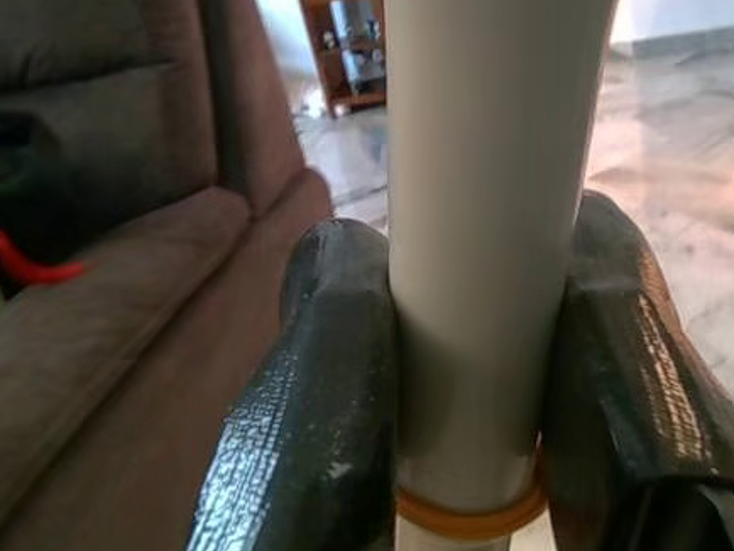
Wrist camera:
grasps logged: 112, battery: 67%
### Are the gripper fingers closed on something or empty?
Closed on a pale cylinder.

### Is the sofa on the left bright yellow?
No, it's brown.

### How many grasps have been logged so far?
112 grasps

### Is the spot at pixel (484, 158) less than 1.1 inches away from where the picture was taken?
no

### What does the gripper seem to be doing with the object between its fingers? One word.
Grasping

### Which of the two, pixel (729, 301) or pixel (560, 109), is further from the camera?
pixel (729, 301)

